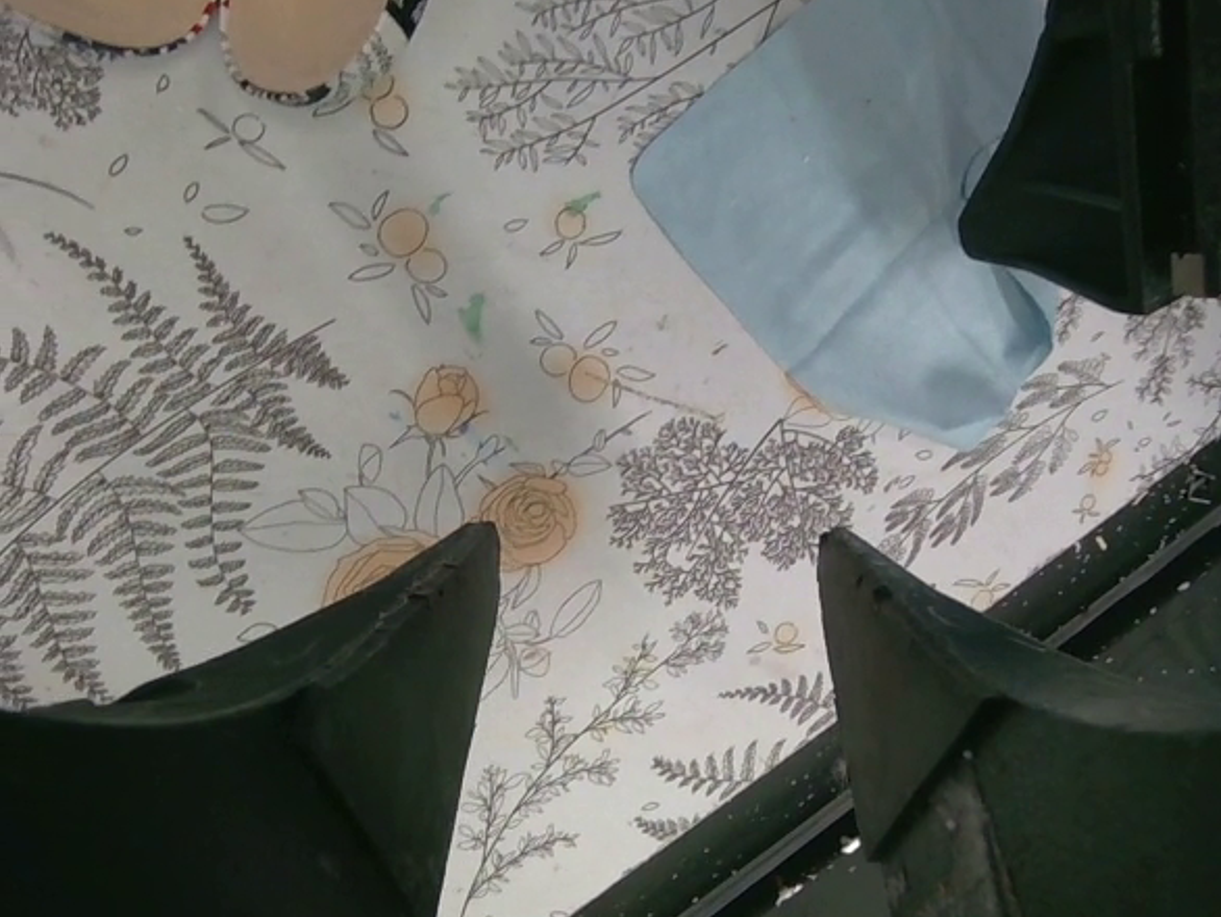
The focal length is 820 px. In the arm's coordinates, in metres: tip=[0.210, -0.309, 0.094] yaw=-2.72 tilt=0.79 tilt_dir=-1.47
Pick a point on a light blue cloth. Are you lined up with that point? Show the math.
Light blue cloth: pixel (809, 182)
Where the gripper would land if lowered straight down: (569, 472)
Gap right in the image ≈ 0.070 m
Gap up in the image ≈ 0.083 m
Image right, in the arm's axes = (cos(yaw), sin(yaw)) = (cos(-2.72), sin(-2.72)) = (-0.912, -0.409)
Image up, in the arm's axes = (-sin(yaw), cos(yaw)) = (0.409, -0.912)
Move = gap right × image right + gap up × image up = 0.070 × (-0.912, -0.409) + 0.083 × (0.409, -0.912) = (-0.030, -0.104) m
New position = tip + move = (0.210, -0.309) + (-0.030, -0.104) = (0.180, -0.413) m
Distance to move = √((-0.030)² + (-0.104)²) = 0.108 m
Lined up (within 0.02 m)? 0.108 ≥ 0.02, so no
